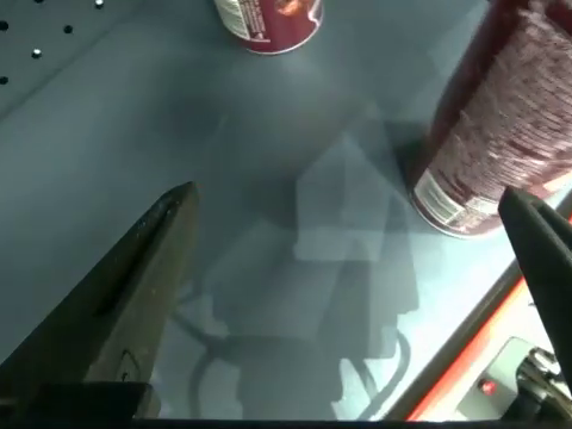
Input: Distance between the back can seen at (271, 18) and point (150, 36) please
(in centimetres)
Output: approx. 8.9 cm
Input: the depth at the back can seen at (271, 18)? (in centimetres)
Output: approx. 22.8 cm
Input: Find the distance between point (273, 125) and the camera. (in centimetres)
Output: approx. 24.0 cm
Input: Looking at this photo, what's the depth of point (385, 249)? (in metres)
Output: approx. 0.212 m
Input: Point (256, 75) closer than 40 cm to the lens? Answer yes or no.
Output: yes
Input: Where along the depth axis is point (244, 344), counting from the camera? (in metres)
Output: approx. 0.205 m
